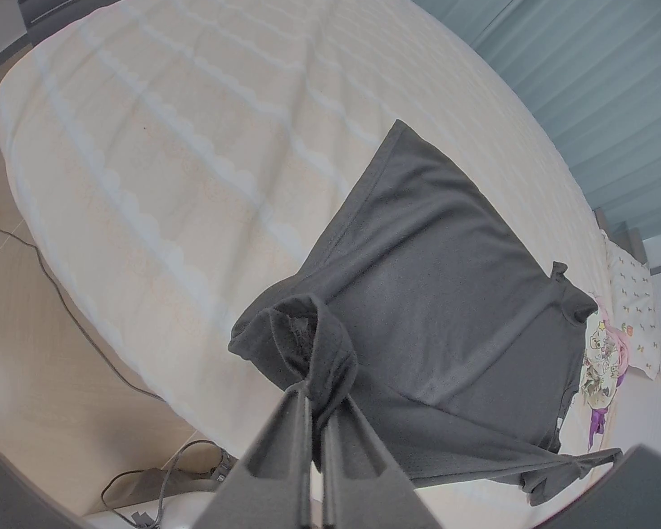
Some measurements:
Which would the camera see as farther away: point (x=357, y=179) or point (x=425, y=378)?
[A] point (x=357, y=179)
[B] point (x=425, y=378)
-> [A] point (x=357, y=179)
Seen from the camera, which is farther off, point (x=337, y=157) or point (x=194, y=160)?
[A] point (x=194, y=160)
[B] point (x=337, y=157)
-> [B] point (x=337, y=157)
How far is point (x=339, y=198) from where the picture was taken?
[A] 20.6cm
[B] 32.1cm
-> [A] 20.6cm
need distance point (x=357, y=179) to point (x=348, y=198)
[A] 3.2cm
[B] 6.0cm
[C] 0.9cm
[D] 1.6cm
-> [A] 3.2cm
